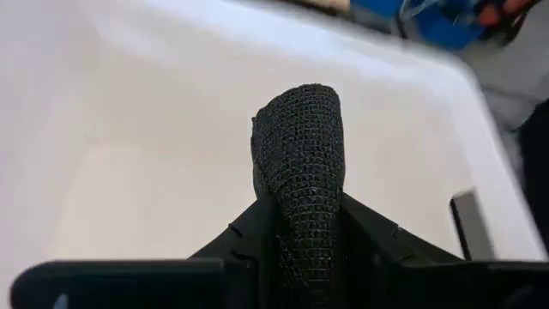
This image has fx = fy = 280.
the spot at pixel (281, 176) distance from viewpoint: 97 millimetres
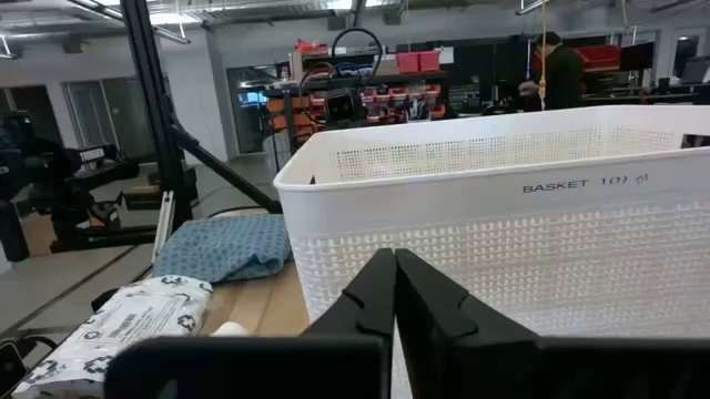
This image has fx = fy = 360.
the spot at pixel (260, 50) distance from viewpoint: 4290 millimetres
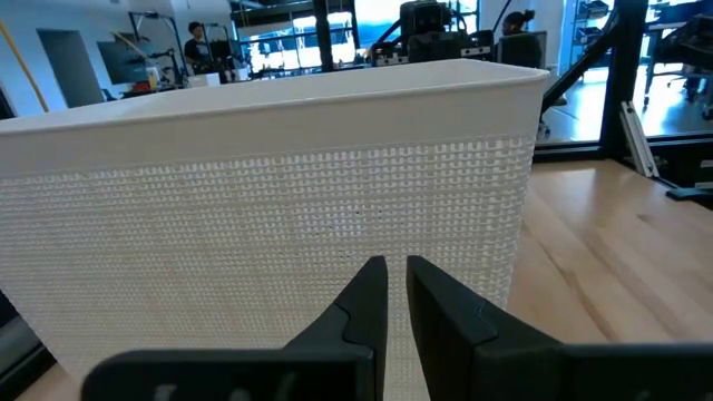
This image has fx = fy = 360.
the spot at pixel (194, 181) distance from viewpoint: 187 millimetres
